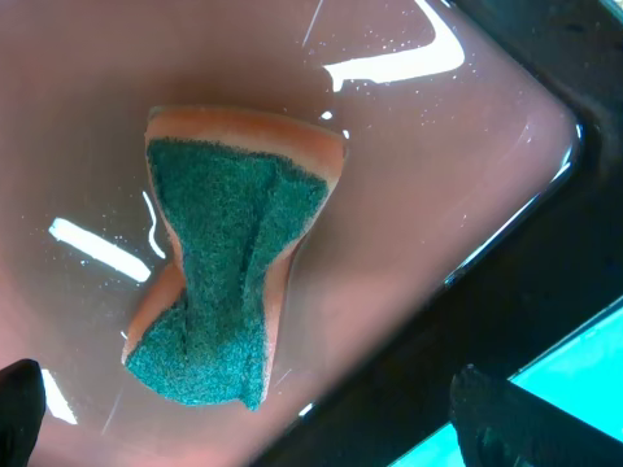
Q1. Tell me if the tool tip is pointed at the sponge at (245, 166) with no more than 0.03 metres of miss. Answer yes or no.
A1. no

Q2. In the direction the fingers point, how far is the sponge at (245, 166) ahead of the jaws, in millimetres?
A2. ~28 millimetres

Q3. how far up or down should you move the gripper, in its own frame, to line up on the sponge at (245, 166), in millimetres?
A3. up: 42 millimetres

